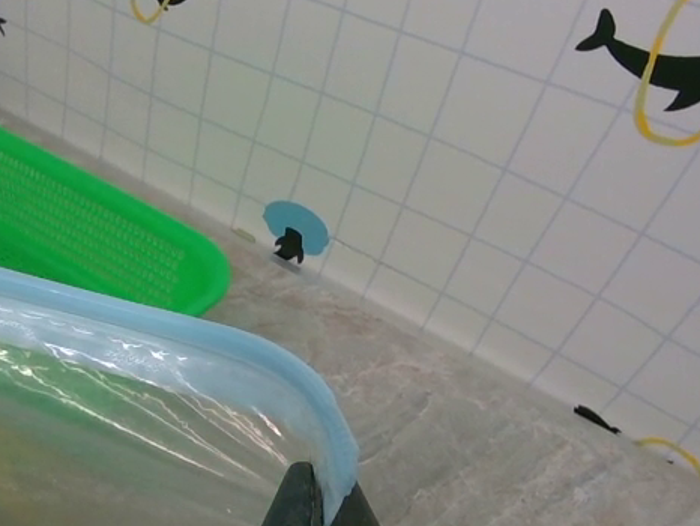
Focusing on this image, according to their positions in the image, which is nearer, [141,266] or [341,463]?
[341,463]

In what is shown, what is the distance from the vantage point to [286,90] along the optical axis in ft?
2.102

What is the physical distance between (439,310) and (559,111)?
0.804ft

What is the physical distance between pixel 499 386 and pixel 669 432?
0.176 meters

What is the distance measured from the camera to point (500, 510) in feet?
1.590

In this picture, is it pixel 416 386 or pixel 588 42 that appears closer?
pixel 588 42

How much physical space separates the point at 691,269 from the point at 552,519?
253 millimetres

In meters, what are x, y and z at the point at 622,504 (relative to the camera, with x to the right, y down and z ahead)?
(0.241, 0.214, 0.530)

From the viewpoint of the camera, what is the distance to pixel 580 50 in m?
0.512

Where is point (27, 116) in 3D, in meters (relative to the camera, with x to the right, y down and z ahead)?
(-0.469, -0.214, 0.824)

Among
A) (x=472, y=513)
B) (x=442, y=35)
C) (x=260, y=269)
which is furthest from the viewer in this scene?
(x=260, y=269)

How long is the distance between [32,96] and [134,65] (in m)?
0.208

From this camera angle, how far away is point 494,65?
54.4 centimetres

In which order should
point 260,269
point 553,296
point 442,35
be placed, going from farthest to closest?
point 260,269, point 553,296, point 442,35

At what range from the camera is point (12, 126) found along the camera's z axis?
31.16 inches

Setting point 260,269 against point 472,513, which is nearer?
point 472,513

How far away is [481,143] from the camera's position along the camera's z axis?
576 millimetres

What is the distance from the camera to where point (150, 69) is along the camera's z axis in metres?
0.704

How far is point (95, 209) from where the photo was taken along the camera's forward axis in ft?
1.734

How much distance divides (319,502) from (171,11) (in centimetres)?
69.2

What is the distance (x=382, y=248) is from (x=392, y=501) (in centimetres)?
29.1

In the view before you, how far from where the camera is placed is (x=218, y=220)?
0.752 meters

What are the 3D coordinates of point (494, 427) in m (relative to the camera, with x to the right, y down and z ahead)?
(0.137, 0.156, 0.564)
